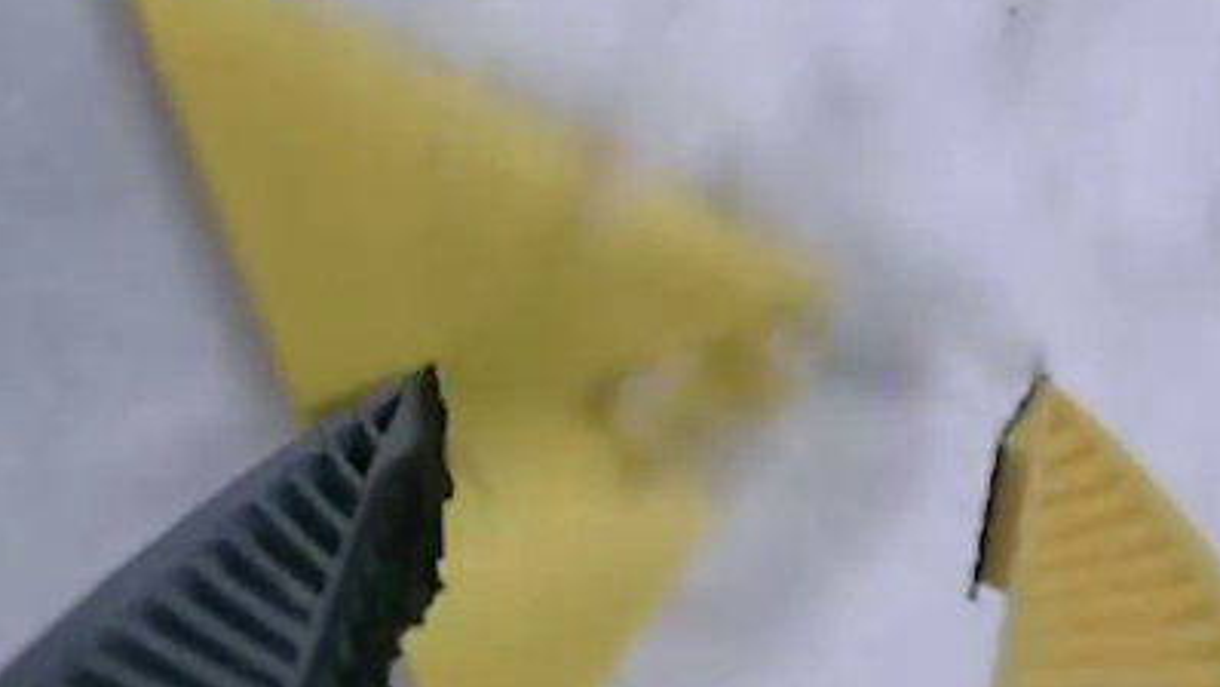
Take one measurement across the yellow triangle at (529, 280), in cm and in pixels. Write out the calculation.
Real size ≈ 4.1 cm
Endpoints: (285, 383), (704, 208)
Apparent size = sqrt((704 - 285)^2 + (383 - 208)^2) = 454 px
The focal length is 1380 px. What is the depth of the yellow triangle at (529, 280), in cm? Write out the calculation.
Depth = focal length * real size / apparent size = 1380 * 4.1 / 454 = 12.5 cm
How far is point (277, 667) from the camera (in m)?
0.093
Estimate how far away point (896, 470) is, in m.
0.130
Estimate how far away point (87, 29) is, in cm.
11.6
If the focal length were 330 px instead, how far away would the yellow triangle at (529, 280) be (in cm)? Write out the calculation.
Depth = focal length * real size / apparent size = 330 * 4.1 / 454 = 3.0 cm
